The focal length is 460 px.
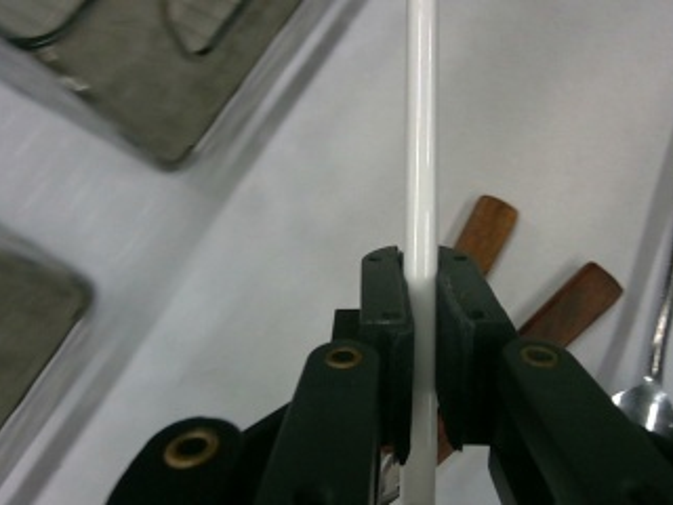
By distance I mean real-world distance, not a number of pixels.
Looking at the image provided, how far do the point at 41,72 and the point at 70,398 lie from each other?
0.365ft

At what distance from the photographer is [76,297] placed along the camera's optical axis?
0.572ft

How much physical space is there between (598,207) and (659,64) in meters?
0.074

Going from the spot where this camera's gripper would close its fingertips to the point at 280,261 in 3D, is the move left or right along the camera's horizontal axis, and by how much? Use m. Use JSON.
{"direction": "left", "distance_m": 0.041}

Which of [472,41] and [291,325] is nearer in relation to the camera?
[291,325]

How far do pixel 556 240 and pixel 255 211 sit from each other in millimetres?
118

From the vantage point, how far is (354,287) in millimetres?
173

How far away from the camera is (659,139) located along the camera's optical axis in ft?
0.570

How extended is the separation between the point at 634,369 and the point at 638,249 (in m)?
0.045

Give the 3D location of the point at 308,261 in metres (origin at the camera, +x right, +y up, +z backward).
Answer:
(-0.010, -0.004, -0.177)

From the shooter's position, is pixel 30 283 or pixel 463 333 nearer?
pixel 463 333

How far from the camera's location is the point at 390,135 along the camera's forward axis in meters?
0.187

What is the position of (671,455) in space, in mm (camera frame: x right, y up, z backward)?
(41, -25, -52)

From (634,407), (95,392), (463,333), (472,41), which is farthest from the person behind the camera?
(472,41)

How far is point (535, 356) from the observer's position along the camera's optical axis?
68 mm

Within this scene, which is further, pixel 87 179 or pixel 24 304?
pixel 87 179

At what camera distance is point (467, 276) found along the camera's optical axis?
0.091m

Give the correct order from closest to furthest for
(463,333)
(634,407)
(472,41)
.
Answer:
1. (463,333)
2. (634,407)
3. (472,41)

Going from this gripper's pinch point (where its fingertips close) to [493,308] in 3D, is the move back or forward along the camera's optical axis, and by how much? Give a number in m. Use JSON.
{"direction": "back", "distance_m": 0.035}

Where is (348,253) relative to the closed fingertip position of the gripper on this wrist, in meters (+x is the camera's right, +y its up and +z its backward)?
(-0.015, 0.007, -0.064)

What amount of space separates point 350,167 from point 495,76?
0.074 m

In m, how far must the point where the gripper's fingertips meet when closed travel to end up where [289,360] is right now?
0.074

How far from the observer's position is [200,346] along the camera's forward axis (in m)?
0.173

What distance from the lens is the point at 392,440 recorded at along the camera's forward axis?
0.076m

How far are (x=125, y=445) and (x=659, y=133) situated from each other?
23.7cm

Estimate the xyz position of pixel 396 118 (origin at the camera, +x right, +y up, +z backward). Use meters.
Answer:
(0.025, 0.056, -0.189)

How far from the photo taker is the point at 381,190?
18.1 cm
